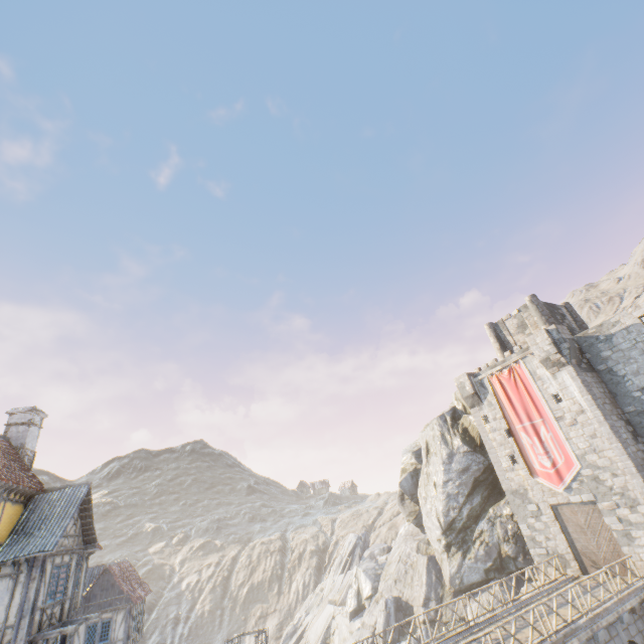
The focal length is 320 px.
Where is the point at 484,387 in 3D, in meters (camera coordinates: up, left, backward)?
(-5.63, -13.88, -27.50)

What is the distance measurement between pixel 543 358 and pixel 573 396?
2.96m

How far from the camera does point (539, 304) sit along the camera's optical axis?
28938mm

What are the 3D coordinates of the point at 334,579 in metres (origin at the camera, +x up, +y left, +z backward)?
(-34.98, -1.71, -43.81)

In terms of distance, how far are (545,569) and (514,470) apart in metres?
6.21

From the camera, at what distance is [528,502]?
23.6m

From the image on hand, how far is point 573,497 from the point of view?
21.1m

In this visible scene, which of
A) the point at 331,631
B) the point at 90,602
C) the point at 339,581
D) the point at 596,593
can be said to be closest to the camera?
the point at 596,593

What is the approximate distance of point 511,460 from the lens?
2498 cm

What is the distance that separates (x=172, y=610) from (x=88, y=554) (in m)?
40.7

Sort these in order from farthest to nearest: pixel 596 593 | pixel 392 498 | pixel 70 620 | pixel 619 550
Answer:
pixel 392 498, pixel 619 550, pixel 596 593, pixel 70 620

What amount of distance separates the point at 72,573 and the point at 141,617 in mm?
17880

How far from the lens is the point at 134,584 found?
28.3 m

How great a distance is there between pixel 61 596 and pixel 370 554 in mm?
36269

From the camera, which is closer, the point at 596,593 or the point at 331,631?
the point at 596,593

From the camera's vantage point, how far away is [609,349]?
22609 millimetres

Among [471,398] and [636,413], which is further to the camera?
[471,398]

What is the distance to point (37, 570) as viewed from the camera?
46.1 ft

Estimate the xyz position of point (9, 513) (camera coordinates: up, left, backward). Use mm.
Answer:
(-8869, 14456, -14898)

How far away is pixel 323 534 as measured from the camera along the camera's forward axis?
6369 cm

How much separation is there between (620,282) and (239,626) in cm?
10207

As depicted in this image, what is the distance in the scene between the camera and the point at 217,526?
76188mm

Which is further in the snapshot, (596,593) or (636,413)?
(636,413)
